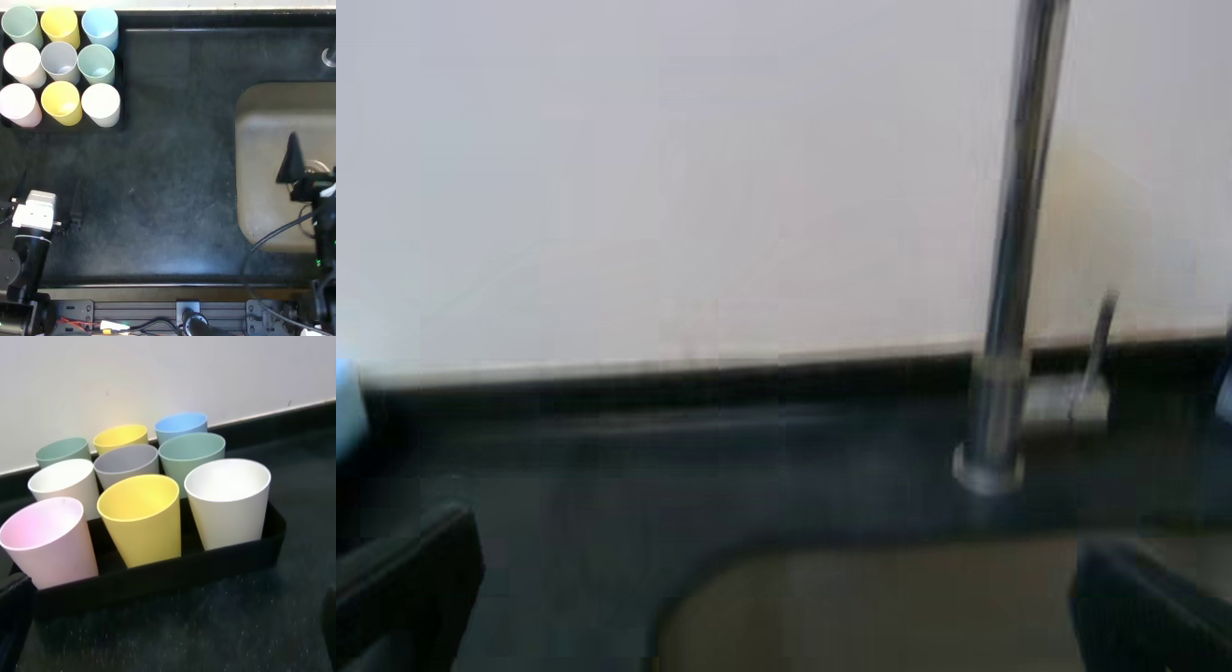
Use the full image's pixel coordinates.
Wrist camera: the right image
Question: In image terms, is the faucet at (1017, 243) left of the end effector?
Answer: nope

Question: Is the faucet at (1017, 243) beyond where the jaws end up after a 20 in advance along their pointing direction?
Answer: nope

